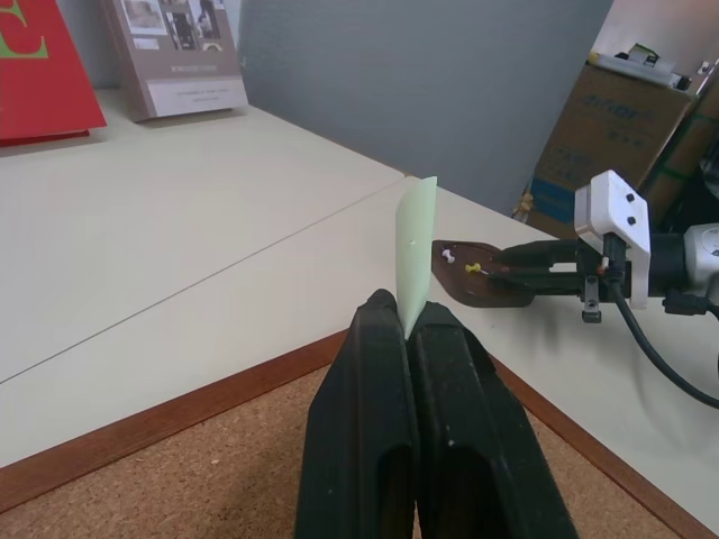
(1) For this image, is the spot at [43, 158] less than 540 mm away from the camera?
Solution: yes
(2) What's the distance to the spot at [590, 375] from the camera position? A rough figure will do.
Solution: 328 mm
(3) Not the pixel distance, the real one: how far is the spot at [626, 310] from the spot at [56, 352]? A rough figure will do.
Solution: 343 mm
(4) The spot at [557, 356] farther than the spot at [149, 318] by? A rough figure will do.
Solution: 67 mm
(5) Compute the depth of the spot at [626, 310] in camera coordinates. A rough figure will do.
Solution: 292 mm
